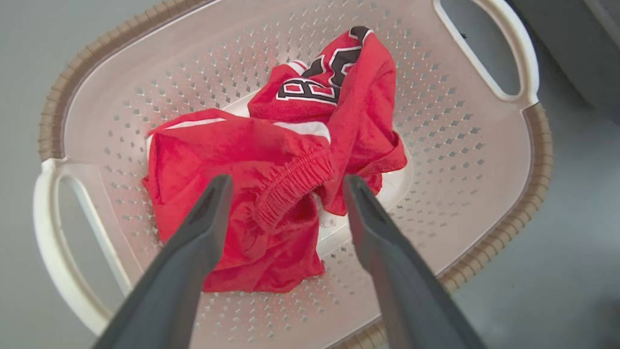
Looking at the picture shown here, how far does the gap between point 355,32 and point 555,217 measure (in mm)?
329

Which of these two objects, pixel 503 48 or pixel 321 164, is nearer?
pixel 321 164

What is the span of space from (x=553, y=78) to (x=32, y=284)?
65.2 cm

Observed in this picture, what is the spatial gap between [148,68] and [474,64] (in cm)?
23.8

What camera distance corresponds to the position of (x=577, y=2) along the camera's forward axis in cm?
27.1

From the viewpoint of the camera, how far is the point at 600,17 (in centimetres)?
25.9

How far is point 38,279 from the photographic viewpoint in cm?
28.7

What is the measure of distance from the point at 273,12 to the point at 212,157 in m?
0.125

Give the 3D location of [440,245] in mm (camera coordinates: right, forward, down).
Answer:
(87, 201, 48)

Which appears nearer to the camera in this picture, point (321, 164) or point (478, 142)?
point (321, 164)

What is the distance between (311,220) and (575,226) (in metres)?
0.349

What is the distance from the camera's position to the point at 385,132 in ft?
0.786

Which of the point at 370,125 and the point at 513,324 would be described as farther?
the point at 513,324

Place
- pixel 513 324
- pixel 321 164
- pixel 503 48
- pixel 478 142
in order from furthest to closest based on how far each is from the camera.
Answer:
1. pixel 503 48
2. pixel 513 324
3. pixel 478 142
4. pixel 321 164

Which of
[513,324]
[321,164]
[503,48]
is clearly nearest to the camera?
[321,164]

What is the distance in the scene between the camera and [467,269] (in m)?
0.166

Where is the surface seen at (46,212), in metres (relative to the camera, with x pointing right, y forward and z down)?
(-0.133, 0.140, 0.020)

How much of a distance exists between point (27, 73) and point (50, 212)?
29.3 cm

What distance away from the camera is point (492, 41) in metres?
0.376

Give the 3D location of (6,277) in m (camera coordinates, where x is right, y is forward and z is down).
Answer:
(-0.316, 0.283, 0.108)

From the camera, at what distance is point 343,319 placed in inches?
7.03

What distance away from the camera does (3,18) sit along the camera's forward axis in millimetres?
315

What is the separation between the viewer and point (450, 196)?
0.818 feet
